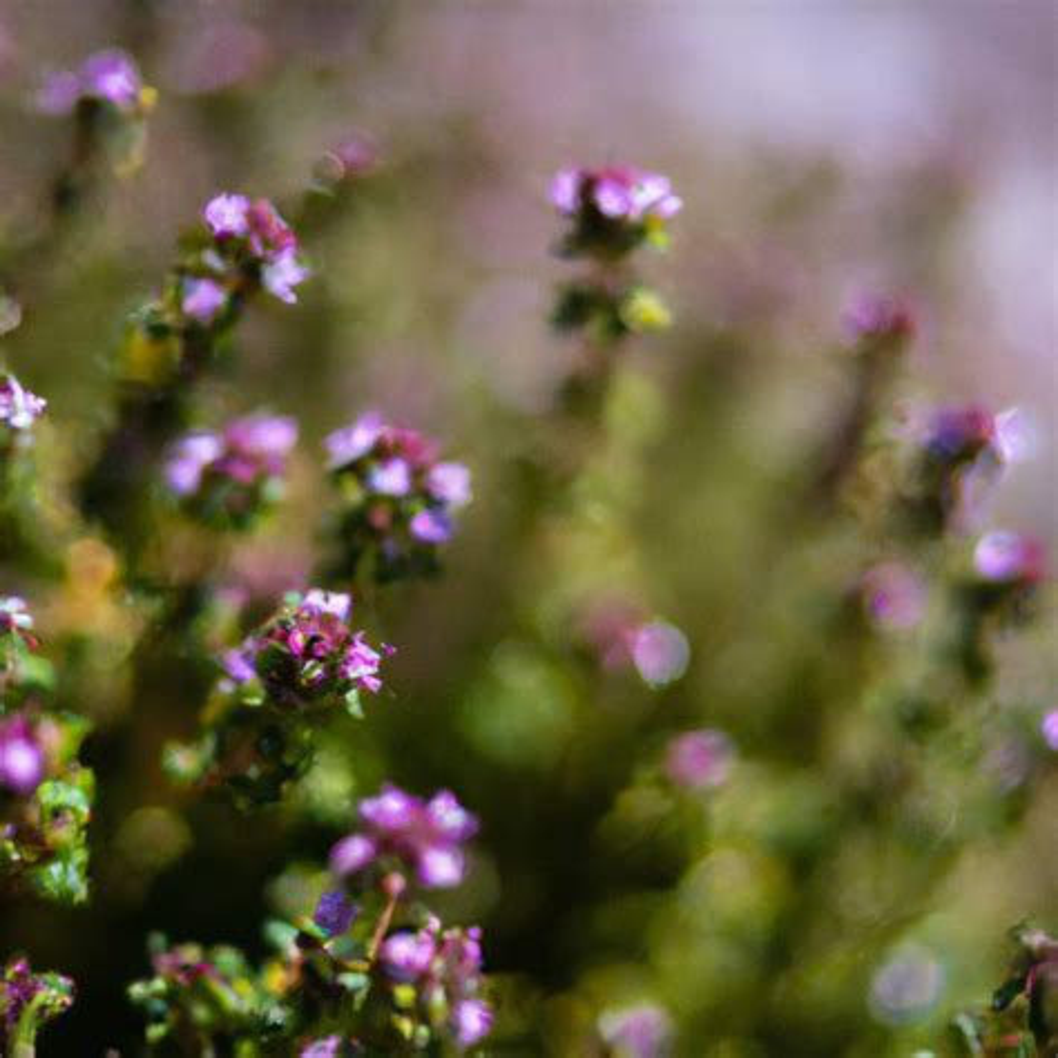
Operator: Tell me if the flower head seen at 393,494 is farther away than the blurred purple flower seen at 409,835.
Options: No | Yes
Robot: Yes
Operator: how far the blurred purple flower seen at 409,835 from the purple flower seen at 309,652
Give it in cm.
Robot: 1.8 centimeters
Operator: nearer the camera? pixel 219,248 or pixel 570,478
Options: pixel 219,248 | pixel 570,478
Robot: pixel 219,248
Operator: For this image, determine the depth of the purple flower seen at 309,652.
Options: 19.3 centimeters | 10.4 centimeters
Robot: 19.3 centimeters
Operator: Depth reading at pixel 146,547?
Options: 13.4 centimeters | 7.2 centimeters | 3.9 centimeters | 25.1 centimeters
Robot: 25.1 centimeters
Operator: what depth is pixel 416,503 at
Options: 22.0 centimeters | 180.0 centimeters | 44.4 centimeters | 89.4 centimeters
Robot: 22.0 centimeters
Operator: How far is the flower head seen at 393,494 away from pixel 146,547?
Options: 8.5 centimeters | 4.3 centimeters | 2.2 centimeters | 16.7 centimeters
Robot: 4.3 centimeters
